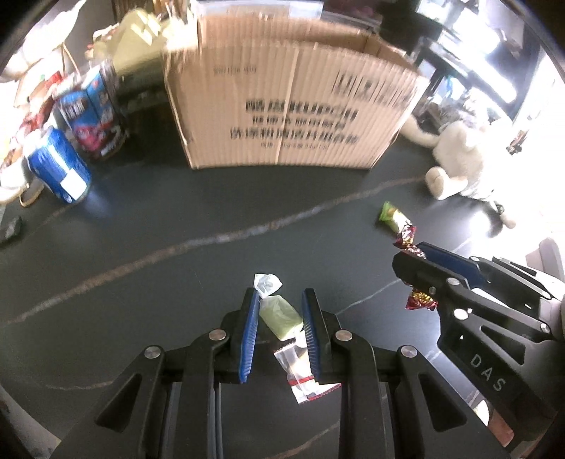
| depth of the pale green candy (mm) | 117 |
| required jaw opening for the pale green candy (mm) | 18 |
